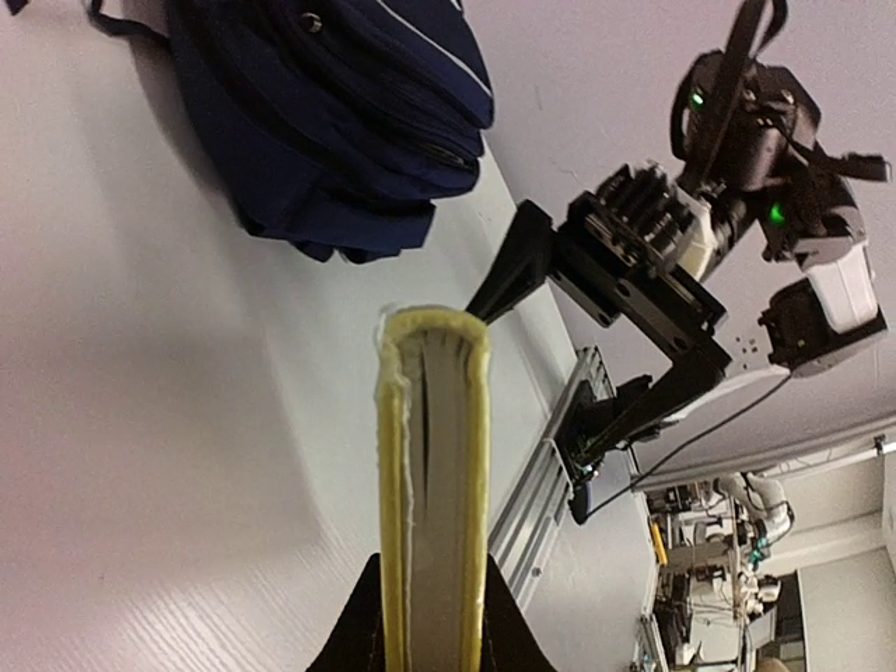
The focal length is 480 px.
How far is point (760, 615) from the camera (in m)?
1.938
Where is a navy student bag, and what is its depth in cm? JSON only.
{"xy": [338, 126], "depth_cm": 27.1}
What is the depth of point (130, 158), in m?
0.247
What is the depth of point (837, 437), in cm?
65.1
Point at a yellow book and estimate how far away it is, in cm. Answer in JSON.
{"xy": [434, 461], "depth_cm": 6.3}
